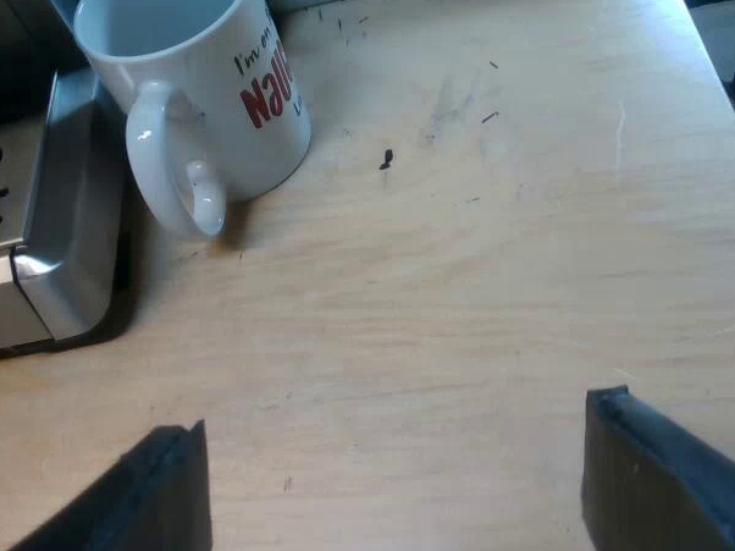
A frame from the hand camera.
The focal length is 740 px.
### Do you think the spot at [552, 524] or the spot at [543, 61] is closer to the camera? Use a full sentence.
For the spot at [552, 524] versus the spot at [543, 61], closer to the camera is the spot at [552, 524].

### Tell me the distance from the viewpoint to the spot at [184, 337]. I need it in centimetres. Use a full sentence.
Looking through the camera, the spot at [184, 337] is about 34.1 cm away.

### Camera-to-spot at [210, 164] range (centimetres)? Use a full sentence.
Measured from the camera, the spot at [210, 164] is 34.9 cm away.

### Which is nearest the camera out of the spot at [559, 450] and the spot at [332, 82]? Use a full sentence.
Between the spot at [559, 450] and the spot at [332, 82], the one closer to the camera is the spot at [559, 450].

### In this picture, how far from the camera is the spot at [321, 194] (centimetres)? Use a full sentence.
The spot at [321, 194] lies at roughly 37.1 cm from the camera.

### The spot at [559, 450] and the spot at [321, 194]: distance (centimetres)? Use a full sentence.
A string stretched from the spot at [559, 450] to the spot at [321, 194] would measure 17.0 cm.

